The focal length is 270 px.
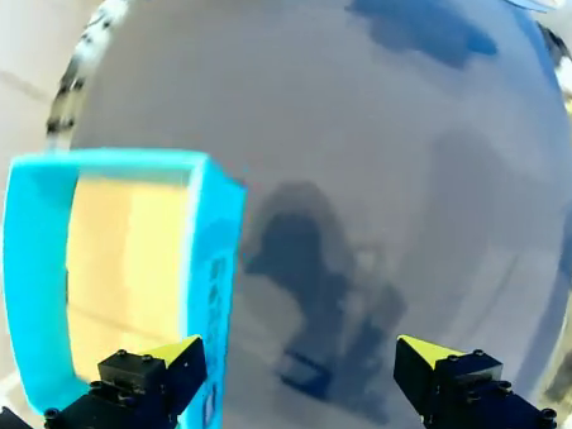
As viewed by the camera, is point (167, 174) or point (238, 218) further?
point (238, 218)

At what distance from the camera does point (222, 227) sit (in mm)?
248

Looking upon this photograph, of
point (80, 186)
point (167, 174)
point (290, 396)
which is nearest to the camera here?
point (167, 174)

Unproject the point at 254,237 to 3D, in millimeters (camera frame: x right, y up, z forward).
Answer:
(-37, -27, 319)

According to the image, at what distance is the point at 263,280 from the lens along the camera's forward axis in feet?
1.035

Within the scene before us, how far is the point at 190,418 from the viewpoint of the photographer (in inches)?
6.93

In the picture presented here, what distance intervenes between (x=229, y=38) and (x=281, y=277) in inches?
14.21

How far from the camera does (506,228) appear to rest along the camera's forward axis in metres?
0.306

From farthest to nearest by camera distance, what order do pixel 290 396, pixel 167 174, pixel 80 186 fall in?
pixel 80 186, pixel 290 396, pixel 167 174

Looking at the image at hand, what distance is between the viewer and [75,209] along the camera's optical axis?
328 millimetres

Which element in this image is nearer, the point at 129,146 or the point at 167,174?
the point at 167,174

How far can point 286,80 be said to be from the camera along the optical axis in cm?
33.4

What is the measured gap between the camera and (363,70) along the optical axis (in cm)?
33.1

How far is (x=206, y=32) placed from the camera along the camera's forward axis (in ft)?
1.139

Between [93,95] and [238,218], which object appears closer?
[238,218]

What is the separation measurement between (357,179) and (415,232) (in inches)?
3.99

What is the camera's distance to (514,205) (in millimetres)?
308

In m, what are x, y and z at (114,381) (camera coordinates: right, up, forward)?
(-0.057, -0.052, 0.061)

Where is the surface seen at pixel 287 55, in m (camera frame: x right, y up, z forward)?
(0.000, 0.231, 0.337)

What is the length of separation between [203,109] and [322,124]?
0.161 meters

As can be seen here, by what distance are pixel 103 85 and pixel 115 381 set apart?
1.594 ft

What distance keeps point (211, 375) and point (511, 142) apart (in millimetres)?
551

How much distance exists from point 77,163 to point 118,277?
7.08 inches
